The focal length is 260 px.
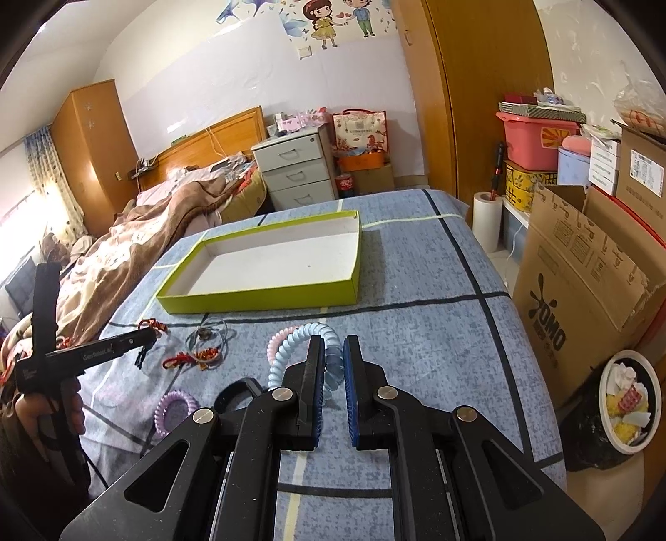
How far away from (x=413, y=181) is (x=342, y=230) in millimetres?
1593

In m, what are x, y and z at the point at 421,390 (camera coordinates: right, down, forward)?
(0.065, 0.079, 0.164)

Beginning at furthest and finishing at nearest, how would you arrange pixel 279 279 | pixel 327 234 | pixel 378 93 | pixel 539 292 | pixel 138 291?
pixel 378 93
pixel 539 292
pixel 138 291
pixel 327 234
pixel 279 279

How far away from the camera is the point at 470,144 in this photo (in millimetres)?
810

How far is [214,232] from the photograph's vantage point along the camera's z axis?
1.657 ft

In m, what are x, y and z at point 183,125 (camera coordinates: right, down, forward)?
(-1.234, -1.296, 1.594)

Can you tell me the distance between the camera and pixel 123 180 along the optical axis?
64.63 inches

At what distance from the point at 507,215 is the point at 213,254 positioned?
1059mm

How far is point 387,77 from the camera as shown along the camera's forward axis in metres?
1.267

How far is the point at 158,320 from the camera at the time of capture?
30.8 cm

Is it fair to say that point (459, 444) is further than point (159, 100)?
No

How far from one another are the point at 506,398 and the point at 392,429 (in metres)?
0.138

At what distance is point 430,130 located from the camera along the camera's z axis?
43.91 inches

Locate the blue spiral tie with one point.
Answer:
[291, 345]

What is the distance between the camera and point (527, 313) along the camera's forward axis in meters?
0.583

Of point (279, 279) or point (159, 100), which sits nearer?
point (279, 279)

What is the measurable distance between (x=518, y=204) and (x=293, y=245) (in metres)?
0.917

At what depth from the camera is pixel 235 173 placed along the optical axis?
143.9 cm
